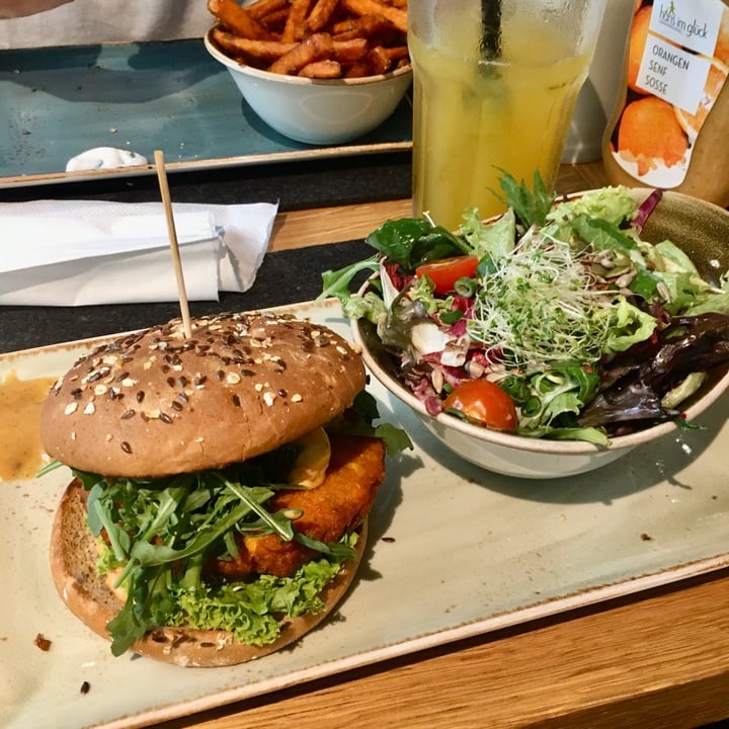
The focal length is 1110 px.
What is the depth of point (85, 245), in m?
0.520
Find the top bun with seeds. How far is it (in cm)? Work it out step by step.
Location: (198, 394)
Edges: (41, 427), (359, 360)
Size in pixels = sqrt((359 - 41)^2 + (427 - 360)^2) = 325 px
Real size: about 11.0 cm
Distance from the camera = focal length * real size / size in pixels = 1110 * 11.0 / 325 = 37.6 cm
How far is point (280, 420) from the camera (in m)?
0.371
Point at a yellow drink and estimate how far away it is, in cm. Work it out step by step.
Location: (487, 112)
Edges: (432, 218), (538, 19)
Size in pixels = sqrt((538 - 432)^2 + (218 - 19)^2) = 225 px
Real size: about 10.7 cm
Distance from the camera = focal length * real size / size in pixels = 1110 * 10.7 / 225 = 52.8 cm
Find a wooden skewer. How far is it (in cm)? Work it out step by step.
Location: (173, 241)
Edges: (157, 150), (189, 338)
Size in pixels = sqrt((189 - 157)^2 + (338 - 150)^2) = 191 px
Real size: about 6.4 cm
Distance from the camera = focal length * real size / size in pixels = 1110 * 6.4 / 191 = 37.2 cm
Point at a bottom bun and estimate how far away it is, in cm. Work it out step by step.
Location: (163, 641)
Edges: (51, 568), (306, 632)
Size in pixels = sqrt((306 - 51)^2 + (632 - 568)^2) = 263 px
Real size: about 9.0 cm
Distance from the camera = focal length * real size / size in pixels = 1110 * 9.0 / 263 = 38.0 cm
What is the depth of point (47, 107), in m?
0.651
